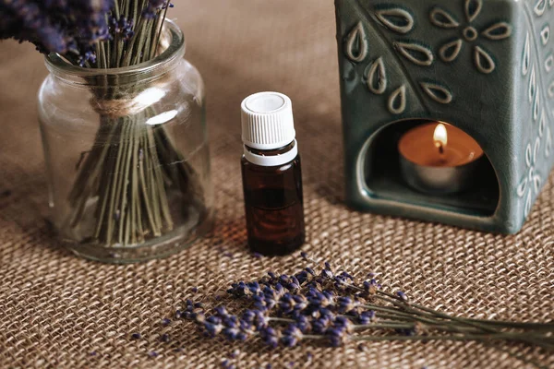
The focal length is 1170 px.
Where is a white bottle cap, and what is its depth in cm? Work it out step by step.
Position in the image: (268, 121)
Edges: (266, 92), (269, 148)
Size in pixels = sqrt((269 - 266)**2 + (148 - 92)**2) = 56 px
Real size ~ 2.3 cm
Depth = focal length * real size / size in pixels = 1170 * 2.3 / 56 = 48.1 cm
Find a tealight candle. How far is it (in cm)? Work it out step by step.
Position in the image: (439, 158)
Edges: (399, 150), (478, 165)
Size in pixels = sqrt((478 - 399)**2 + (165 - 150)**2) = 80 px
Real size ~ 3.7 cm
Depth = focal length * real size / size in pixels = 1170 * 3.7 / 80 = 54.1 cm
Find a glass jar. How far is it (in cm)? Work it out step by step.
Position in the image: (127, 154)
Edges: (129, 261), (166, 21)
Size in pixels = sqrt((166 - 129)**2 + (261 - 21)**2) = 243 px
Real size ~ 10.4 cm
Depth = focal length * real size / size in pixels = 1170 * 10.4 / 243 = 50.1 cm
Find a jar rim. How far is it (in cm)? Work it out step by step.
Position in the image: (126, 71)
Edges: (50, 71), (185, 47)
Size in pixels = sqrt((185 - 50)**2 + (71 - 47)**2) = 137 px
Real size ~ 5.6 cm
Depth = focal length * real size / size in pixels = 1170 * 5.6 / 137 = 47.8 cm
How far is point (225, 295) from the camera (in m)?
0.492
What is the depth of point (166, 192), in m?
0.513
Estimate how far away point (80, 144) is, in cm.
49.7
